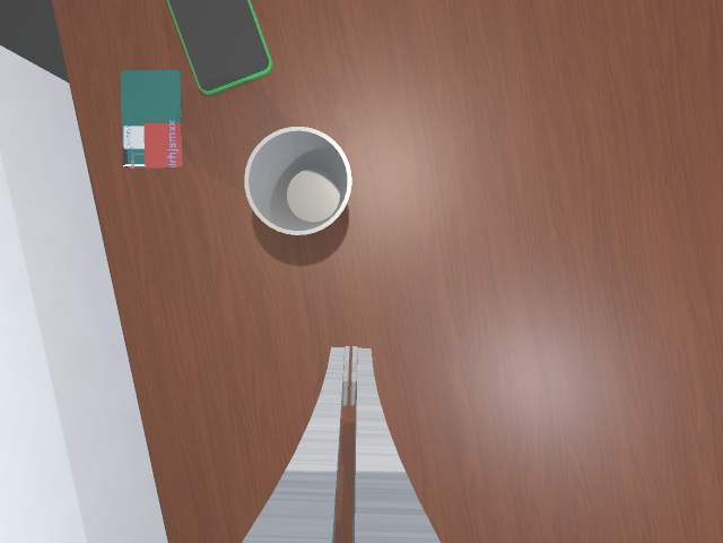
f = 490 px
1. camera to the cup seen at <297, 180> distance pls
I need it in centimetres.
About 43 centimetres from the camera.
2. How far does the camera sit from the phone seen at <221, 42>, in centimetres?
Depth: 43 centimetres.
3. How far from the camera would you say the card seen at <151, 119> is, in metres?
0.44 metres or so.
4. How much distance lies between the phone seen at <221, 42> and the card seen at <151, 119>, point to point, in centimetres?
About 9 centimetres.
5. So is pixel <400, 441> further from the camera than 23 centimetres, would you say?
Yes
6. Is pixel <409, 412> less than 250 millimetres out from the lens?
No
